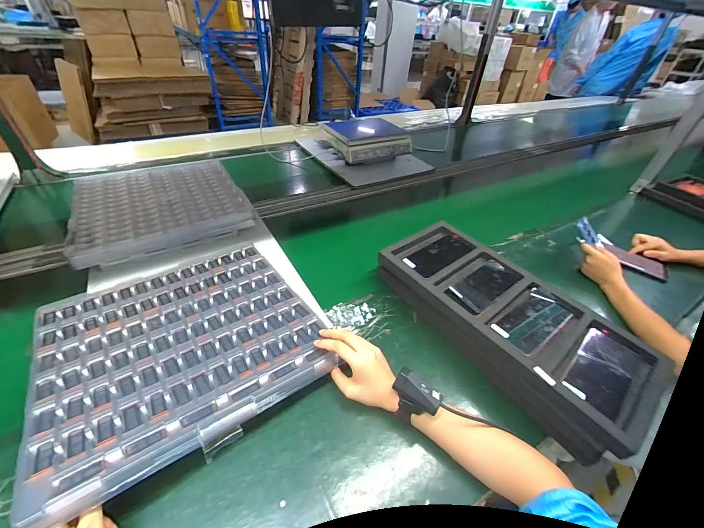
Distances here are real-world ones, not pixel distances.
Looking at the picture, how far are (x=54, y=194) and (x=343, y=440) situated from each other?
126.2 cm

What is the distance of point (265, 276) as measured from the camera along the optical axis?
642 millimetres

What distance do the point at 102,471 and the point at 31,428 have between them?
127 millimetres

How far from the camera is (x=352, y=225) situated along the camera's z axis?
1620 millimetres

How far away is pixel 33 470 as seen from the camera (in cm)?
31.9

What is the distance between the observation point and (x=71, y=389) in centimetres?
40.4

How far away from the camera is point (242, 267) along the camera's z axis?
0.66m

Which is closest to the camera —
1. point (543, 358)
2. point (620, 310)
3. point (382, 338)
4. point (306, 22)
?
point (543, 358)

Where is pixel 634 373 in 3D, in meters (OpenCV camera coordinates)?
(0.451, 0.176, 0.477)

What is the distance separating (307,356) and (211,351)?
15.4 centimetres

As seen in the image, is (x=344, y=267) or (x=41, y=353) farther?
(x=344, y=267)

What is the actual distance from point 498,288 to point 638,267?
0.52m

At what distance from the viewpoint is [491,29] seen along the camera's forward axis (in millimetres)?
1644

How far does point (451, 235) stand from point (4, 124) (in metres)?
1.31

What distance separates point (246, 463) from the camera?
0.42 m

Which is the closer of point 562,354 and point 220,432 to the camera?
point 220,432

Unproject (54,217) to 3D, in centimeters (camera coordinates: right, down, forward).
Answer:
(-104.5, -16.3, 105.0)

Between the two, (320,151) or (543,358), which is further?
(320,151)

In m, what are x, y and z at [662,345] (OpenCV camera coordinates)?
(0.628, 0.165, 0.603)

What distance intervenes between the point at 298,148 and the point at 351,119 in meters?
0.41

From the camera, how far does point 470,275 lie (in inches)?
24.82

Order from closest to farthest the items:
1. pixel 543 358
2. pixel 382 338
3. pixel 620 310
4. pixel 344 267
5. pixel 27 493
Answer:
pixel 27 493, pixel 543 358, pixel 382 338, pixel 620 310, pixel 344 267

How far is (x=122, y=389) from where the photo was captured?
0.41 metres
